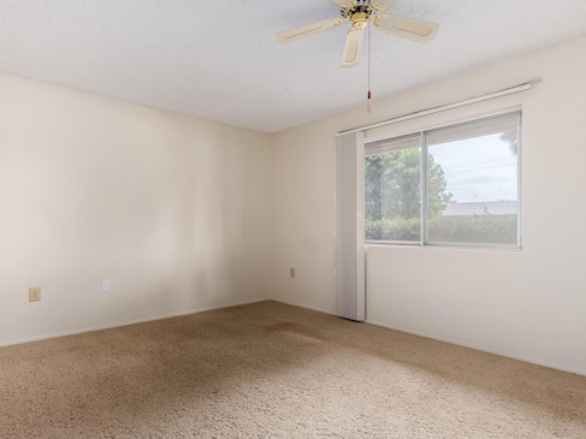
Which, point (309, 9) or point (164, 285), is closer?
point (309, 9)

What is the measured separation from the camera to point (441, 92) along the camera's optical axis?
3.21 meters

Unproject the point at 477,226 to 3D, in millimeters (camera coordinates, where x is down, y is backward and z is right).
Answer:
(63, -3062, 1592)

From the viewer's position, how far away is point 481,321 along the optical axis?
2.89m

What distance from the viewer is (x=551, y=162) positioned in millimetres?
2547

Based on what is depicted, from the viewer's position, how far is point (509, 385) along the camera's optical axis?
7.32 ft

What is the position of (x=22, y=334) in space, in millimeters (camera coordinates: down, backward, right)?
(988, -3077, -2312)

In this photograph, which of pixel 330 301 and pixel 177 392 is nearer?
pixel 177 392

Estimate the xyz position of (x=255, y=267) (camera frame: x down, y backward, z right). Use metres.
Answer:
(0.65, -4.84, -0.50)

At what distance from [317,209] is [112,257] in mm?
2289

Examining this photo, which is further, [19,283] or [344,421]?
[19,283]

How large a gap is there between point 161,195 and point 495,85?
3.36 m

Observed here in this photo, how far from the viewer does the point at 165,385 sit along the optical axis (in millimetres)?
2238

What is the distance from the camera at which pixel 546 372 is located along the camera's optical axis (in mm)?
2426

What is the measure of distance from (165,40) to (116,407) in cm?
233

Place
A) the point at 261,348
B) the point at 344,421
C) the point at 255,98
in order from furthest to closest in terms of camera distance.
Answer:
1. the point at 255,98
2. the point at 261,348
3. the point at 344,421

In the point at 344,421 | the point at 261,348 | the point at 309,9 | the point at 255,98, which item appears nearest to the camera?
the point at 344,421

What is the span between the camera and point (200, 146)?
432 cm

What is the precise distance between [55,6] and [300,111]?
2413 mm

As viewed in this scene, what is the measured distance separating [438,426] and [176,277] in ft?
10.2

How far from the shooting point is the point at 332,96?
11.8 ft

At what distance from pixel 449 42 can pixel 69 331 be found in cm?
399

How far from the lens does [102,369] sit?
8.16 feet
